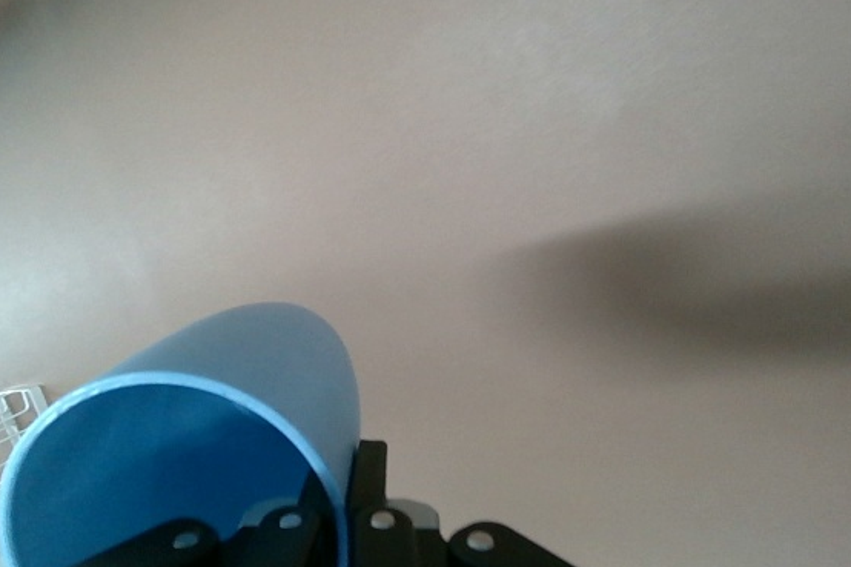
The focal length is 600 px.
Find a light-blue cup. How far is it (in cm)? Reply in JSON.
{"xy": [208, 427], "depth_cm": 19.3}
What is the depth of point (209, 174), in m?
0.490
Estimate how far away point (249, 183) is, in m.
0.467
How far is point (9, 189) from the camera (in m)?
0.687
